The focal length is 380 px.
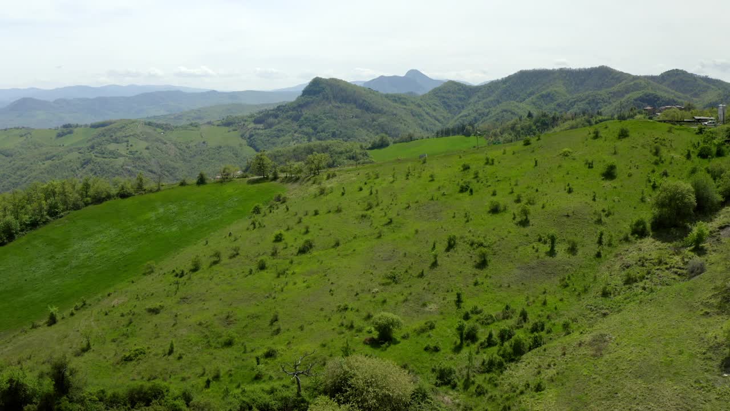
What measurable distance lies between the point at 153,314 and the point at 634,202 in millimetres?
77544

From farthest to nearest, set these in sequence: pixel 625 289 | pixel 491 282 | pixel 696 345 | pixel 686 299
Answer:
pixel 491 282 > pixel 625 289 > pixel 686 299 > pixel 696 345

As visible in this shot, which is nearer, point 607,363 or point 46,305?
point 607,363

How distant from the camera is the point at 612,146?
258ft

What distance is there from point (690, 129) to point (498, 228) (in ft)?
174

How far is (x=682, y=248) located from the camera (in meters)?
45.6

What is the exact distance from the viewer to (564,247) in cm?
5356

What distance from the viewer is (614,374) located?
99.8 feet

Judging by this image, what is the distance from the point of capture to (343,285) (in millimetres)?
56156

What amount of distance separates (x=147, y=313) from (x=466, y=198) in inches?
2344

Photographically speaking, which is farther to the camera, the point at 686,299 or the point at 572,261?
the point at 572,261

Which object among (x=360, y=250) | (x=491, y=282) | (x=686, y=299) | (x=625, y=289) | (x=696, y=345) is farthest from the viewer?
(x=360, y=250)

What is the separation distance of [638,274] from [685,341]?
14.4 m

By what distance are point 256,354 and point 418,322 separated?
19.2 metres

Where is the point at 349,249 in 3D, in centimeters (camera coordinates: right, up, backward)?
(-270, -789, -6712)

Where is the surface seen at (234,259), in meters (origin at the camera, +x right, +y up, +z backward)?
(-25.44, -10.52, -73.44)

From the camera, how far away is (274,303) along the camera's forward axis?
178ft

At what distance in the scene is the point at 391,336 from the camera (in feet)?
138

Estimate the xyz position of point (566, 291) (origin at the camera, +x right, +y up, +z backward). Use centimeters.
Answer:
(2437, -1037, -4547)

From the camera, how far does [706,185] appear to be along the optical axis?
2021 inches

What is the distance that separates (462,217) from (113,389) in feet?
181

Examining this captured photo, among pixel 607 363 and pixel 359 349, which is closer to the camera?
pixel 607 363

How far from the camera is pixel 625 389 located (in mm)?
28688
